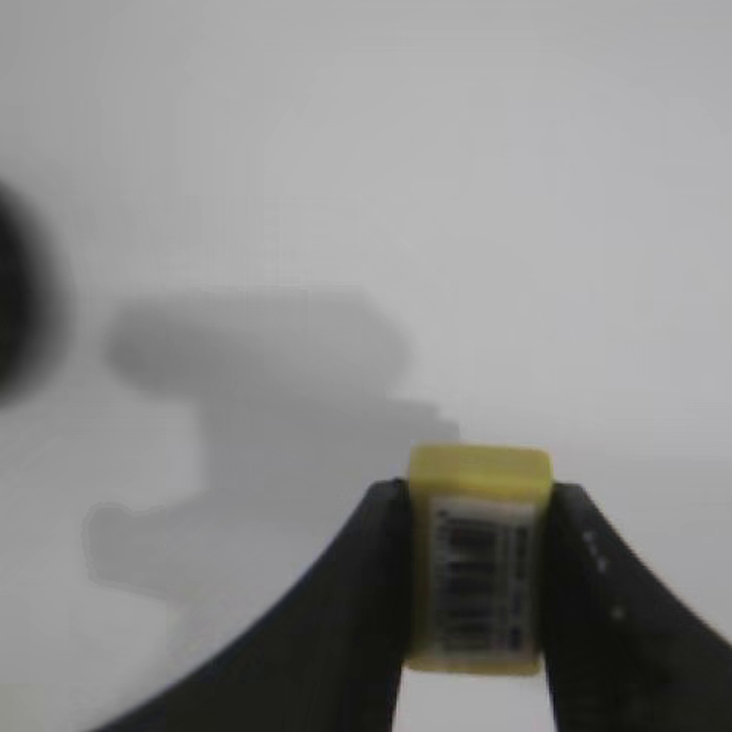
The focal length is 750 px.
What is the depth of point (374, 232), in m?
0.214
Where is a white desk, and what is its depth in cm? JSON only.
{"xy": [659, 231], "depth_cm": 19.8}
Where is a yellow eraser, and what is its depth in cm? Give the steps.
Pixel: (478, 587)
Edge pixels: (472, 673), (483, 446)
Span in the image = √((483 - 472)² + (673 - 446)²) = 227 px
Real span ≈ 3.4 cm
Distance = focal length · real span / span in the image = 750 · 3.4 / 227 = 11.2 cm
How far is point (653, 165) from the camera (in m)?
0.197
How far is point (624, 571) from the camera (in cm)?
9.0
